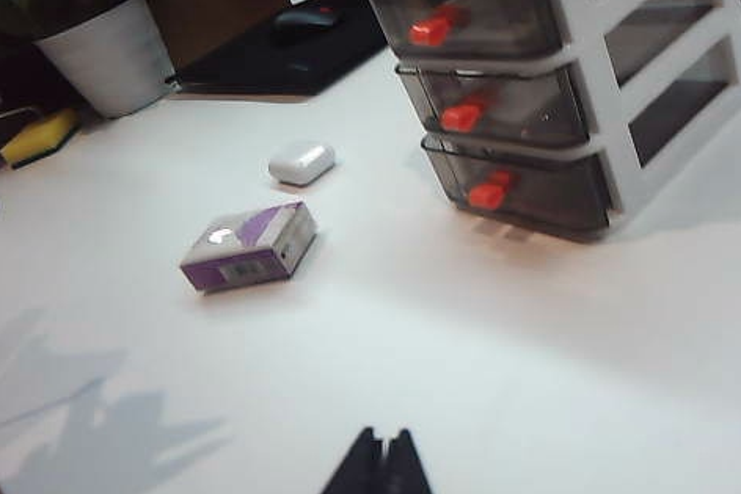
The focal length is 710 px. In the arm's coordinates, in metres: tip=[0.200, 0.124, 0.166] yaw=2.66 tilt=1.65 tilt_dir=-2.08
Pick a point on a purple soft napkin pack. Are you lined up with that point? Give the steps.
Purple soft napkin pack: at (250, 248)
Going straight down, the gripper lands: below the picture
Gap right in the picture: about -0.176 m
Gap up in the picture: about 0.319 m
Picture right, in the arm's axes = (cos(yaw), sin(yaw)) = (cos(2.66), sin(2.66)) = (-0.886, 0.463)
Picture up, in the arm's axes = (-sin(yaw), cos(yaw)) = (-0.463, -0.886)
Move = gap right * picture right + gap up * picture up = -0.176 * (-0.886, 0.463) + 0.319 * (-0.463, -0.886) = (0.008, -0.364) m
Goal = tip + move = (0.200, 0.124) + (0.008, -0.364) = (0.208, -0.240) m
Distance to move = sqrt(0.008^2 + (-0.364)^2) = 0.364 m
Lined up (within 0.02 m)? 0.364 >= 0.02, so no
